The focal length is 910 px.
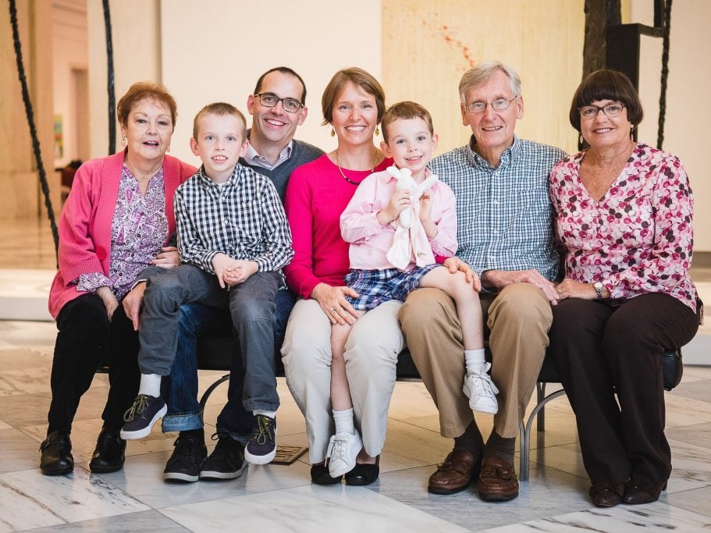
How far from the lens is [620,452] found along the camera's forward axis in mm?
2789

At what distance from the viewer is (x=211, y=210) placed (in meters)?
3.14

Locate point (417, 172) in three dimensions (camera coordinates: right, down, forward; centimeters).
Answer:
(21, -32, 311)

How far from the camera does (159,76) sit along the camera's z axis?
22.3 ft

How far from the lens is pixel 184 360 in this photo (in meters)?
3.00

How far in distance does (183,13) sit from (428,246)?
4328 mm

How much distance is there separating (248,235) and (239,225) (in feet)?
0.16

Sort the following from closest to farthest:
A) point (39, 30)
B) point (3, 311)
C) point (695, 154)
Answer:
point (3, 311) → point (695, 154) → point (39, 30)

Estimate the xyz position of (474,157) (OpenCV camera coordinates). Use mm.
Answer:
(428, -394, 3280)

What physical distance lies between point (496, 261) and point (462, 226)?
0.59 ft

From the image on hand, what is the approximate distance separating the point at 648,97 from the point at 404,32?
251 cm

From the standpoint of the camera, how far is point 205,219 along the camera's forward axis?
3135 millimetres

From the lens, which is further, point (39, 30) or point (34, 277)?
point (39, 30)

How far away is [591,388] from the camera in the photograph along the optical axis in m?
2.80

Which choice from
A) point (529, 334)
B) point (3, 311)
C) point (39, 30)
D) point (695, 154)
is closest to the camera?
point (529, 334)

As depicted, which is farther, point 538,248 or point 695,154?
point 695,154

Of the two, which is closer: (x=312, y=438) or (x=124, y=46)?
(x=312, y=438)

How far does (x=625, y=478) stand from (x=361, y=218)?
3.83ft

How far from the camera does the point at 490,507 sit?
275 centimetres

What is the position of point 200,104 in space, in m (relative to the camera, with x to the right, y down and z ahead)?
(-1.15, -1.21, 6.74)

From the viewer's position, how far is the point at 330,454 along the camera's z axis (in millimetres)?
2880

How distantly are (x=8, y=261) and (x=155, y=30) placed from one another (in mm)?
3227

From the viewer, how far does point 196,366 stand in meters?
3.06
